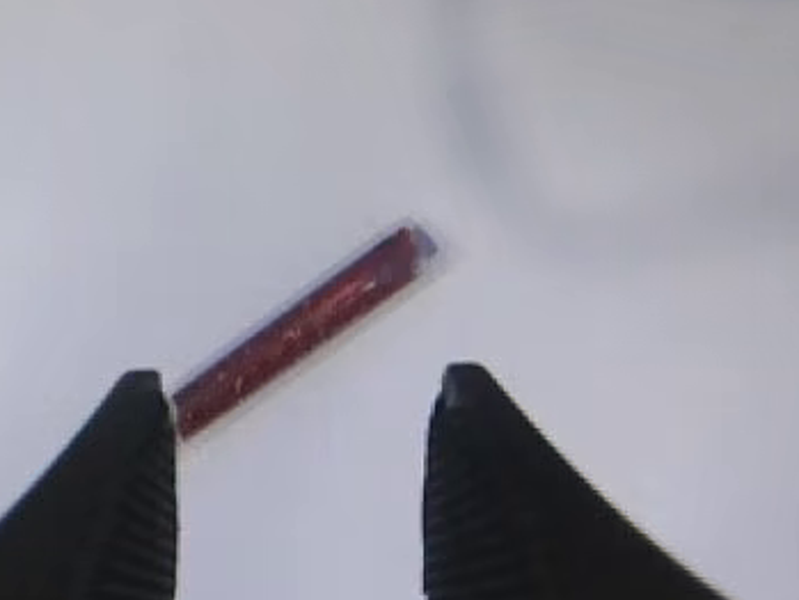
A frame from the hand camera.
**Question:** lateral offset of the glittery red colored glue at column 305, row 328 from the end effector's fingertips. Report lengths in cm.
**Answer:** right 0.6 cm

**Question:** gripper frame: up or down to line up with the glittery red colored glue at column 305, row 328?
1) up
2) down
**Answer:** 2

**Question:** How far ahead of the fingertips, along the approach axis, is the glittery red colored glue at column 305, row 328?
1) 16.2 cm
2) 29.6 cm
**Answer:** 1

